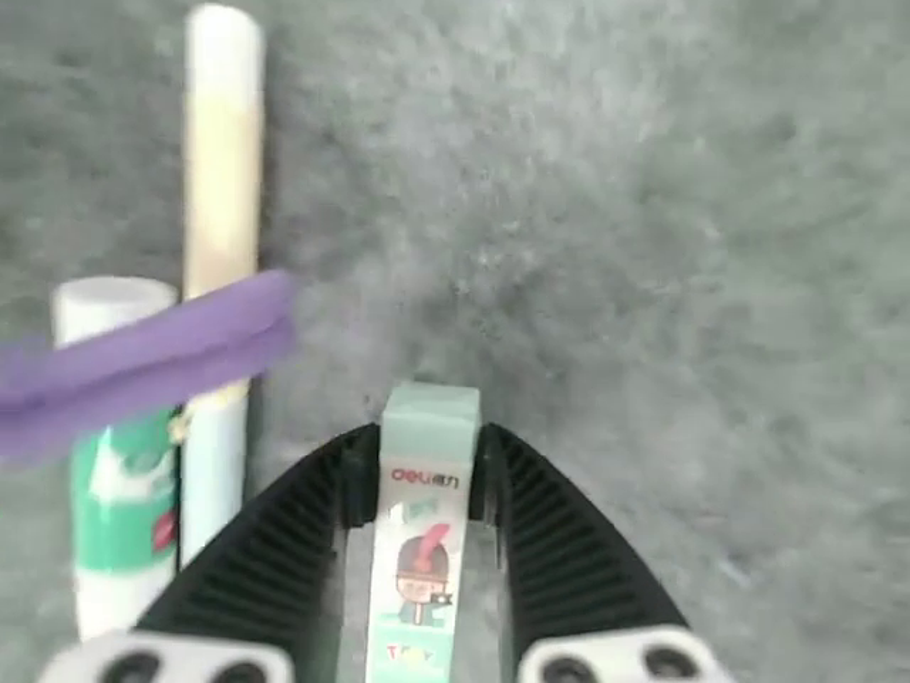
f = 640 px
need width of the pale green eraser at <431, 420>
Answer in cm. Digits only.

1.8

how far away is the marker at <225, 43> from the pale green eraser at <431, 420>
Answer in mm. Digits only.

77

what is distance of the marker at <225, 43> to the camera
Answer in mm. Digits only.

115

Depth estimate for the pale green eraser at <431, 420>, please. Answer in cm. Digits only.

11.8

